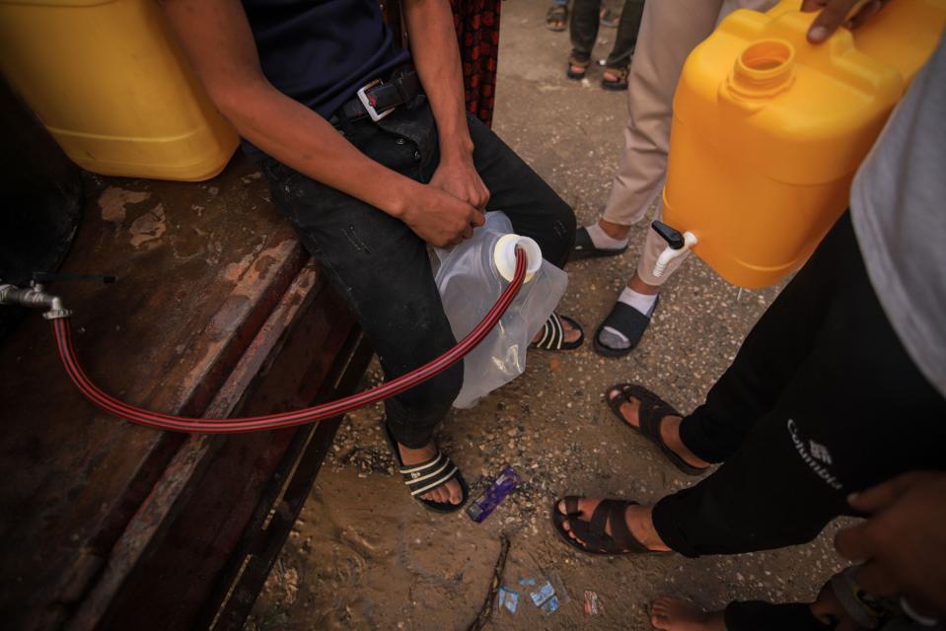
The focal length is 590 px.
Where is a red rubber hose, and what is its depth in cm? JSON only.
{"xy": [297, 414], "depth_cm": 80.2}
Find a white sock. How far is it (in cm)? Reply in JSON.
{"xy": [636, 304], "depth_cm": 144.5}
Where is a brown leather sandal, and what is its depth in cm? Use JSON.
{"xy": [598, 526], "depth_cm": 113.3}
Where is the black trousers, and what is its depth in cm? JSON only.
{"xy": [402, 255], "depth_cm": 94.8}
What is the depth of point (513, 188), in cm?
112.4
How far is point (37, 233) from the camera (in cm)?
97.6
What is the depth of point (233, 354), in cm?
91.9
